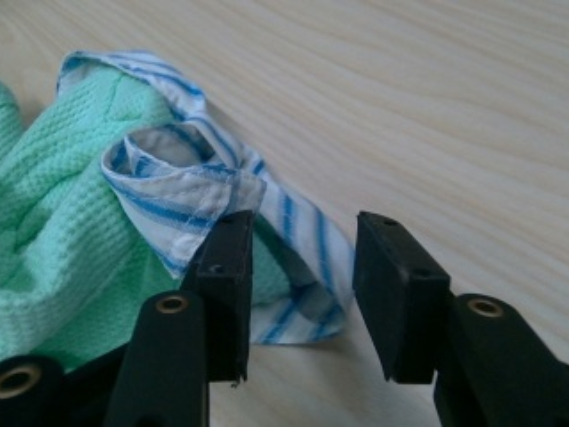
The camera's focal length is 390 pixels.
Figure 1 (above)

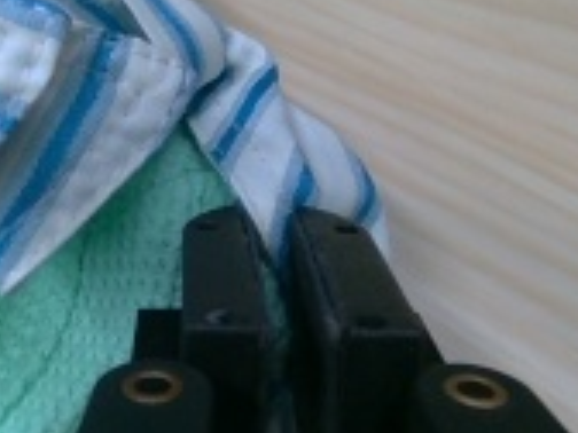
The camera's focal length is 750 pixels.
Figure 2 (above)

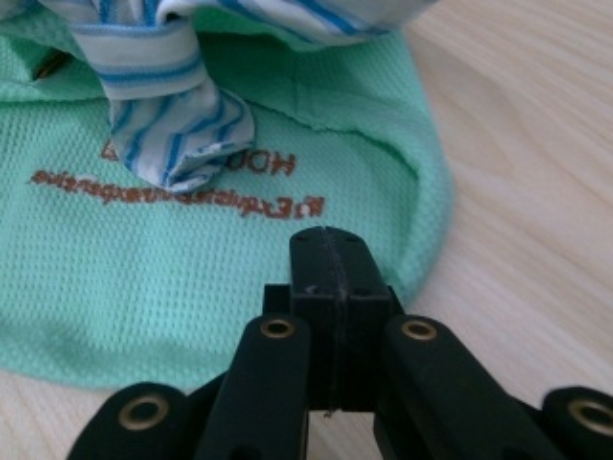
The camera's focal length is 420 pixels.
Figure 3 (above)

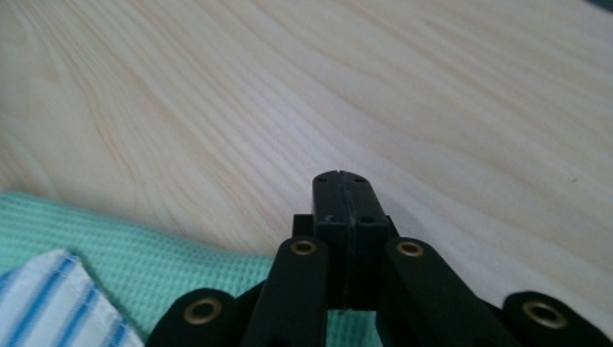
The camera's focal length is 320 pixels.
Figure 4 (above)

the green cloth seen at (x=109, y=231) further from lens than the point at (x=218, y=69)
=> no
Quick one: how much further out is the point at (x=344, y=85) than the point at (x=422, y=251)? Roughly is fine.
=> approximately 0.09 meters
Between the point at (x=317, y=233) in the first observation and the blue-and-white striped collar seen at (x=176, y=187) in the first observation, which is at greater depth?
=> the point at (x=317, y=233) in the first observation
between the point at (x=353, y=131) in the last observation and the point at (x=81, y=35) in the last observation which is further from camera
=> the point at (x=81, y=35) in the last observation
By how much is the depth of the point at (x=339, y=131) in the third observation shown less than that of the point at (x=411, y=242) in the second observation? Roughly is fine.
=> 0.02 meters
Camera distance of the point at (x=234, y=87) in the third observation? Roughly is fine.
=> approximately 0.14 meters
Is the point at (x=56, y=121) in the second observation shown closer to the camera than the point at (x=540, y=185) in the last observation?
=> yes
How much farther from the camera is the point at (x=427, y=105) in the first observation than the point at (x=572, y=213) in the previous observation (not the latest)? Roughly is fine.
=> 0.04 meters
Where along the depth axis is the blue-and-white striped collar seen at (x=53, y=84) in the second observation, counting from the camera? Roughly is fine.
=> approximately 0.09 meters
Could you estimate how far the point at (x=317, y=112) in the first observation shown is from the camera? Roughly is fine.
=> approximately 0.17 meters
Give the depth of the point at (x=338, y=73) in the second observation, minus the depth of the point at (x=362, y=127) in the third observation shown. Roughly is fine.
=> 0.04 meters
